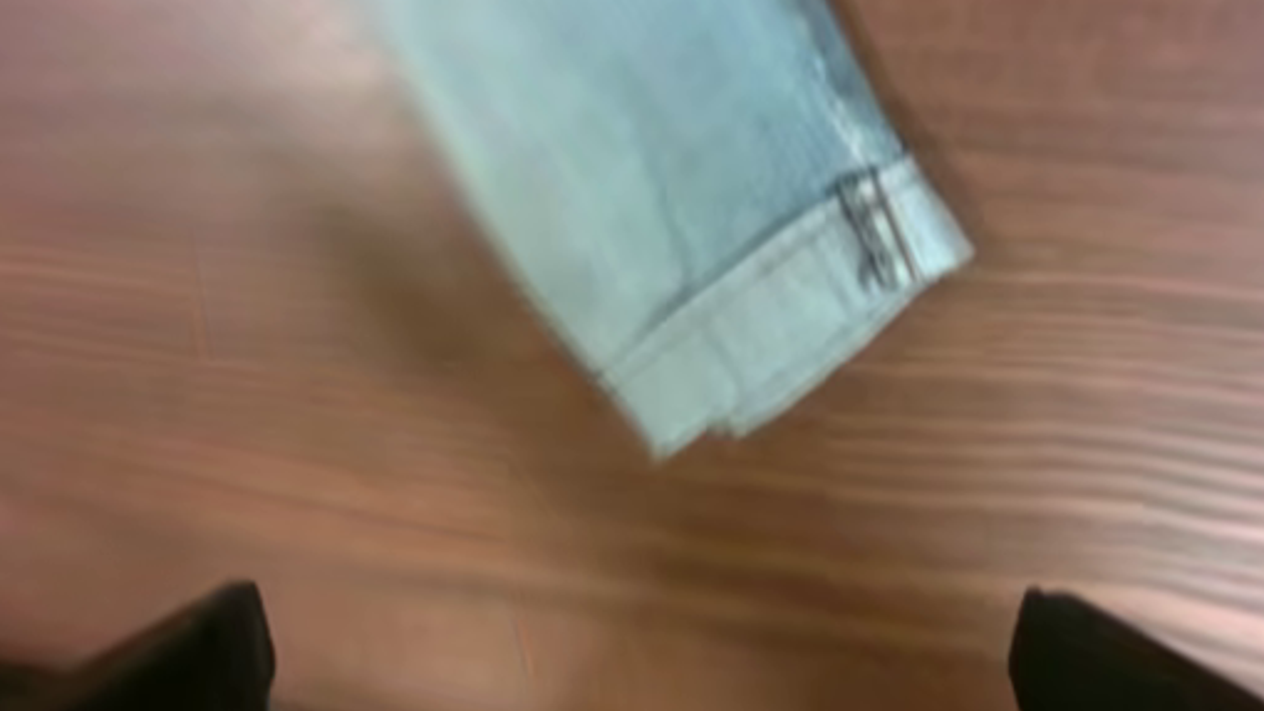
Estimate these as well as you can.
How far does the leg hem near <767, 345> lie from the point of view of this shot? Use centimeters. Roughly is fine.
=> Roughly 28 cm.
how wide the leg hem near <767, 345> is? Use centimeters. Roughly is fine.
=> Roughly 5 cm.
Could you tell me how long the leg hem near <767, 345> is in the real world? Use centimeters. Roughly is fine.
=> Roughly 13 cm.
